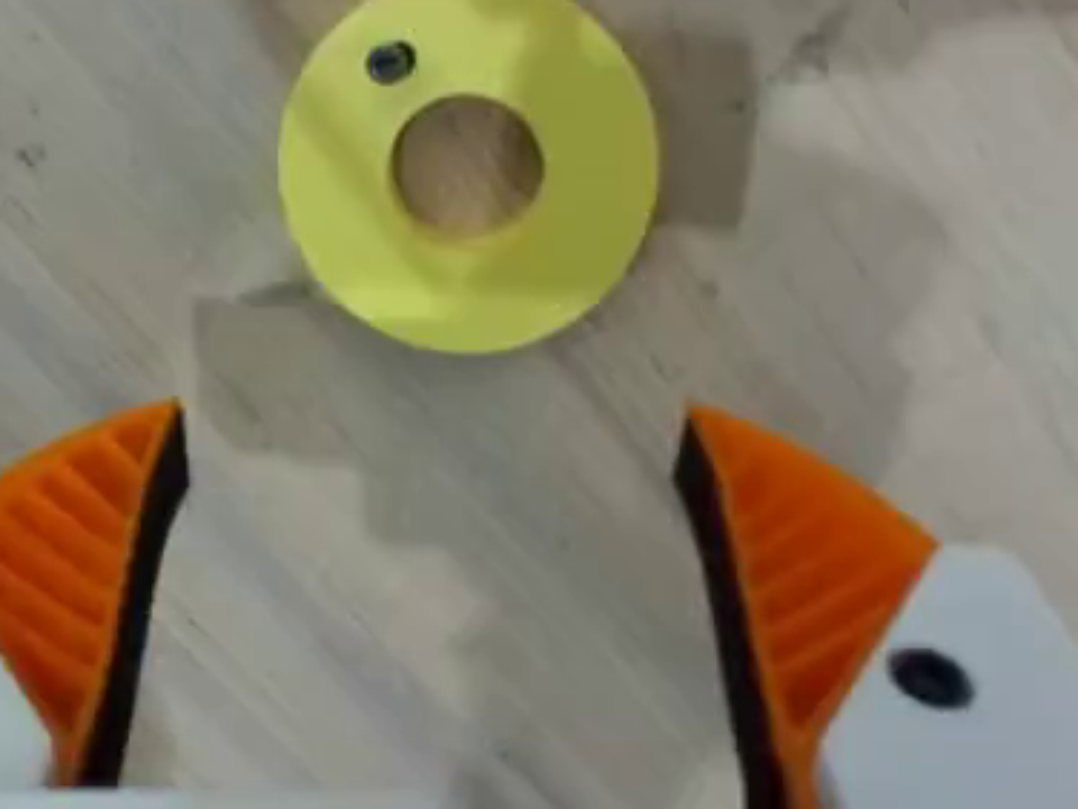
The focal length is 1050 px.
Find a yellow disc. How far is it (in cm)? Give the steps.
Pixel: (480, 294)
Opposite edges: (334, 296), (601, 29)
Size in the image = √((601 − 334)² + (296 − 29)²) = 378 px
True size ≈ 8.7 cm
Depth = focal length × true size / size in the image = 1050 × 8.7 / 378 = 24.2 cm
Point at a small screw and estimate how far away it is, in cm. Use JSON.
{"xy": [388, 58], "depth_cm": 23.8}
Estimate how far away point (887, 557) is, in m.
0.170
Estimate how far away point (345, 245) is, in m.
0.254
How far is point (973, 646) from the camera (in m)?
0.149
